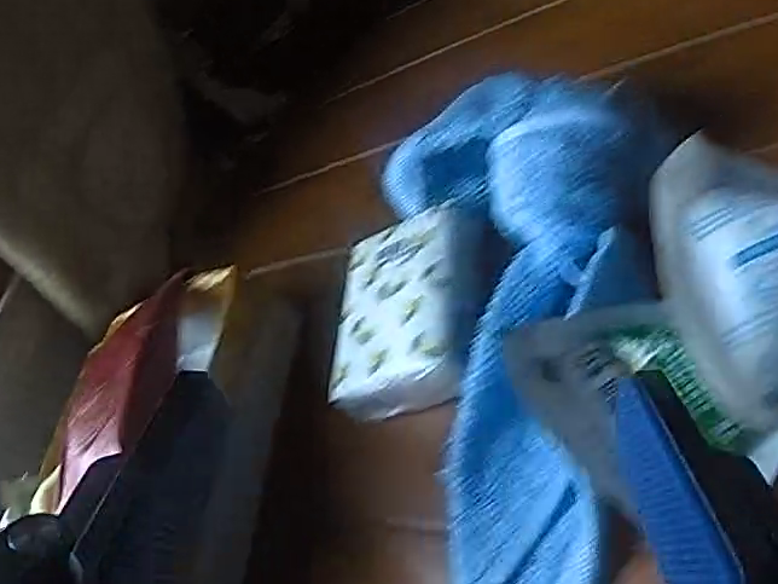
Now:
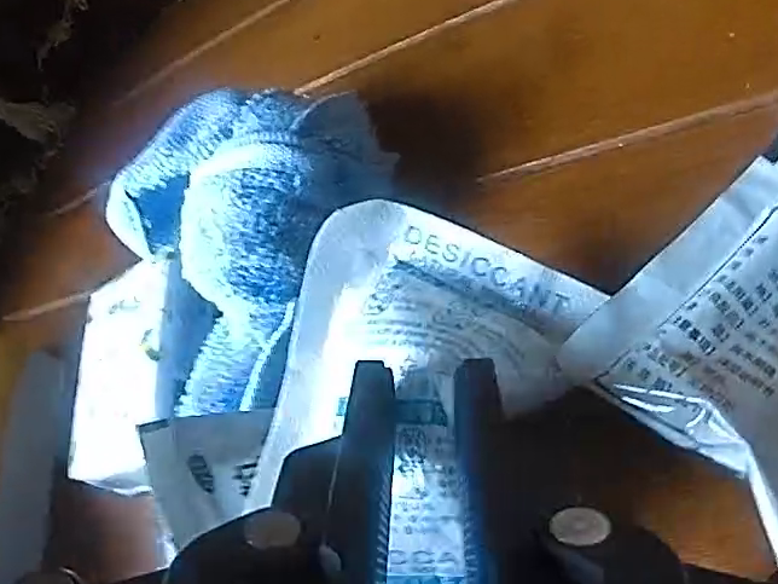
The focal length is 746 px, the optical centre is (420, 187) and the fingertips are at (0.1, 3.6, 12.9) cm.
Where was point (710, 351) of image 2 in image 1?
out of view
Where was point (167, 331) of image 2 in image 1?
[456, 266]
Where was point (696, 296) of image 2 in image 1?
out of view
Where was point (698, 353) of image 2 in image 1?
out of view
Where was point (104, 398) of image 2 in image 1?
[380, 326]
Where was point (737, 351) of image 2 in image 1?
out of view
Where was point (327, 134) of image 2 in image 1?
[631, 106]
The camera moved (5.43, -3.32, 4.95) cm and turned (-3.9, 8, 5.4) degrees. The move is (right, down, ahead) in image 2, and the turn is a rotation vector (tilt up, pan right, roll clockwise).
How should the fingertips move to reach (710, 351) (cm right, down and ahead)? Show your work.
In image 1: out of view, so can't triangulate
Depth by eye ≈ 12.5 cm
Right of the camera ≈ 5.2 cm
Down from the camera ≈ 2.9 cm
From the fingertips = (right, down, depth) − fingertips = (5.2, 2.9, 12.5) − (0.1, 3.6, 12.9) = (5.1, -0.7, -0.4) cm
Would the fingertips close on that exact spot? no
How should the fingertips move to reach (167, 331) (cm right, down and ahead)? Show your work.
In image 1: (456, 266)
Lens distortion: noticeable, but triangulation still works here
Corrected for the turn = (456, 266) rotated by (3.9, -8, -5.4) degrees = (357, 216)
Parallax in x = 357 − 167 = 190 px
Pixels from centre = 357 − 420 = -63 px
Depth = (focal length × move right − pixels from centre × move ahead) ÷ parallax = (746 × 5.43 − (-63) × 4.95) ÷ 190 = (4050.78 − (-311.85)) ÷ 190 = 4362.63 ÷ 190 = 23.0 cm
Right of the camera ≈ -8.2 cm
Down from the camera ≈ 4.7 cm
From the fingertips = (right, down, depth) − fingertips = (-8.2, 4.7, 23.0) − (0.1, 3.6, 12.9) = (-8.3, 1.1, 10.1) cm
Would the fingertips close on that exact spot? no
